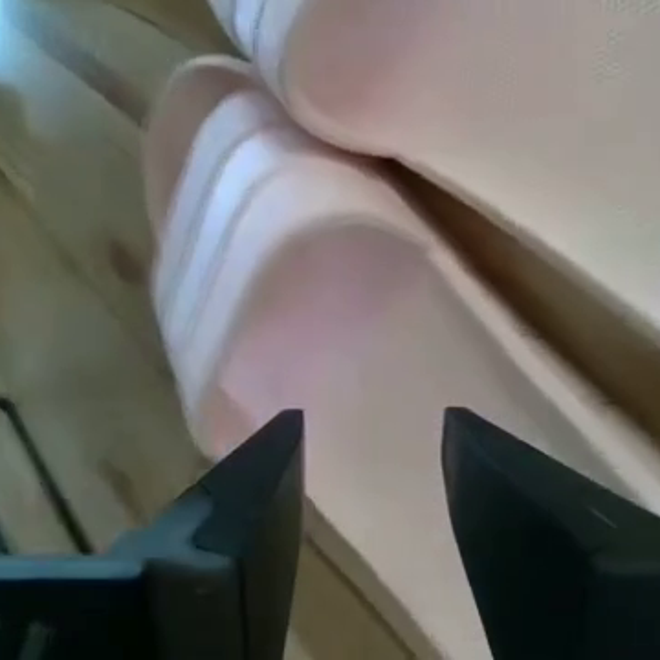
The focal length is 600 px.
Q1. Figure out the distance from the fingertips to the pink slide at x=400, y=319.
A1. I'd put it at 7.9 centimetres.

